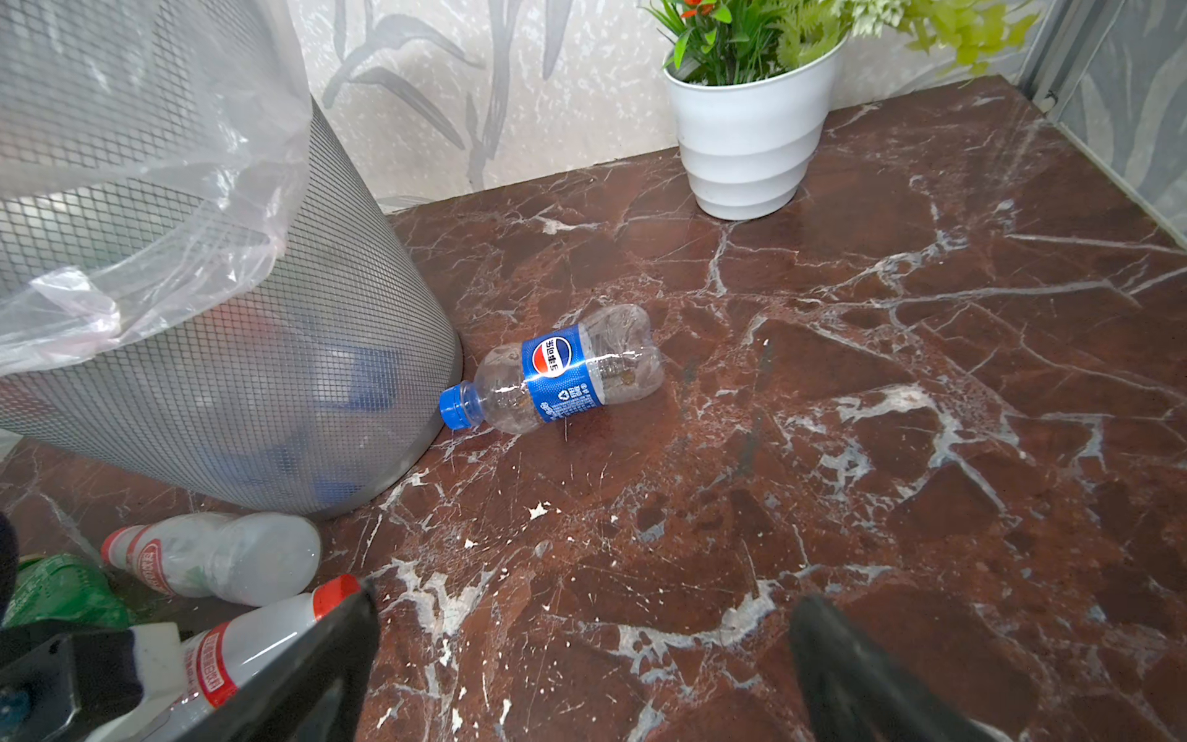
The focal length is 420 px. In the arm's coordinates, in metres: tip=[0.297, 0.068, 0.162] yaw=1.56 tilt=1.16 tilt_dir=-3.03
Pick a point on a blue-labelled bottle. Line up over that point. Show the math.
Blue-labelled bottle: at (595, 364)
Going straight down, the gripper lands at: (659, 677)
Error right in the picture ≈ -0.014 m
Error up in the picture ≈ 0.152 m
Picture right, in the arm's axes = (cos(yaw), sin(yaw)) = (cos(1.56), sin(1.56)) = (0.011, 1.000)
Picture up, in the arm's axes = (-sin(yaw), cos(yaw)) = (-1.000, 0.011)
Move = error right × picture right + error up × picture up = -0.014 × (0.011, 1.000) + 0.152 × (-1.000, 0.011) = (-0.152, -0.012) m
Target = tip + move = (0.297, 0.068) + (-0.152, -0.012) = (0.145, 0.056) m
Length of the move = √((-0.152)² + (-0.012)²) = 0.152 m
Lined up before the move (within 0.02 m)? 0.152 ≥ 0.02, so no
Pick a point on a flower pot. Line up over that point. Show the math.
Flower pot: at (748, 130)
Going straight down, the gripper lands at: (659, 677)
Error right in the picture ≈ 0.116 m
Error up in the picture ≈ 0.294 m
Picture right, in the arm's axes = (cos(yaw), sin(yaw)) = (cos(1.56), sin(1.56)) = (0.011, 1.000)
Picture up, in the arm's axes = (-sin(yaw), cos(yaw)) = (-1.000, 0.011)
Move = error right × picture right + error up × picture up = 0.116 × (0.011, 1.000) + 0.294 × (-1.000, 0.011) = (-0.293, 0.119) m
Target = tip + move = (0.297, 0.068) + (-0.293, 0.119) = (0.004, 0.187) m
Length of the move = √((-0.293)² + 0.119²) = 0.316 m
Lined up before the move (within 0.02 m)? 0.316 ≥ 0.02, so no
